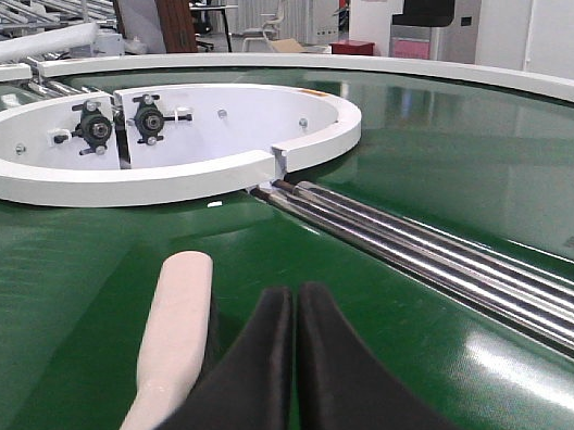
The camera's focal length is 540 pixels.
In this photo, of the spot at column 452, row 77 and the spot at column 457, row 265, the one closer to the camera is the spot at column 457, row 265.
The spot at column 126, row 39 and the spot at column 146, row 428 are 211.0 centimetres apart.
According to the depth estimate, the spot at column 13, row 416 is 34.1 centimetres from the camera.
